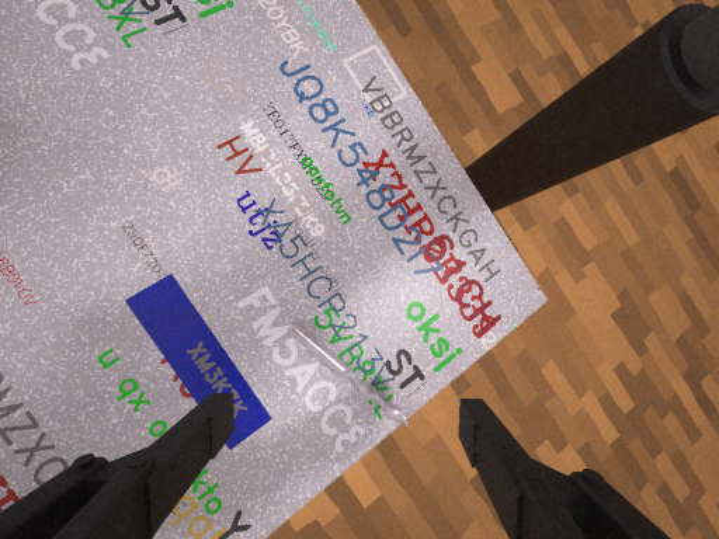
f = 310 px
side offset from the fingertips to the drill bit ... Left by 0.4 cm
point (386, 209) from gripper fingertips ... 12.1 cm
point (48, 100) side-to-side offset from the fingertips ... Left by 15.8 cm
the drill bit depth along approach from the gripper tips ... 4.6 cm
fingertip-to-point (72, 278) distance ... 15.3 cm
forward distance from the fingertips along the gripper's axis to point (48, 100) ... 4.3 cm
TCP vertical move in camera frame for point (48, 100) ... Up
